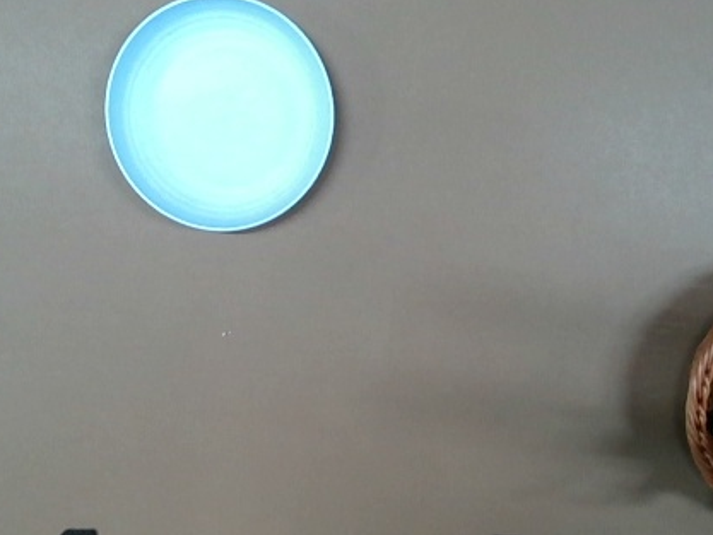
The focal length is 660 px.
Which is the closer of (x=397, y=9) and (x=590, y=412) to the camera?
(x=397, y=9)

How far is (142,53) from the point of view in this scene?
22.77 inches

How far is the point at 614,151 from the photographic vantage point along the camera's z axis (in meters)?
0.615

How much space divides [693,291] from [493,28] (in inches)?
12.09

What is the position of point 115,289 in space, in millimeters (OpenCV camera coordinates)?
(-227, 21, 616)

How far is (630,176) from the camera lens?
2.028 feet

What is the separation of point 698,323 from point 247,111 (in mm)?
466

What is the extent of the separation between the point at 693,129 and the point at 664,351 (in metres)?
0.207

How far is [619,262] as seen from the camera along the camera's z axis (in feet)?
2.059

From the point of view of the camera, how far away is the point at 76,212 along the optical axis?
606 millimetres

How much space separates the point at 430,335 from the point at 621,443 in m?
0.223

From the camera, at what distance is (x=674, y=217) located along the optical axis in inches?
24.57

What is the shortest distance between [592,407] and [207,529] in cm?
40.3

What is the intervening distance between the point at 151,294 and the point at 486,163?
332 mm

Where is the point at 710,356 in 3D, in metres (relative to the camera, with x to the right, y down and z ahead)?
(0.306, 0.078, 0.575)

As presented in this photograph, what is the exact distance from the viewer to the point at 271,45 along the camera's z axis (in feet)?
1.917

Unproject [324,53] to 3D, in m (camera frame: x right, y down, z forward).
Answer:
(-0.029, -0.186, 0.597)

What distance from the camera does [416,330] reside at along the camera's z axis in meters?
0.630

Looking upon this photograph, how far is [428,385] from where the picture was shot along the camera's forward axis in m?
0.636

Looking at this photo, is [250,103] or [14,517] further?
[14,517]
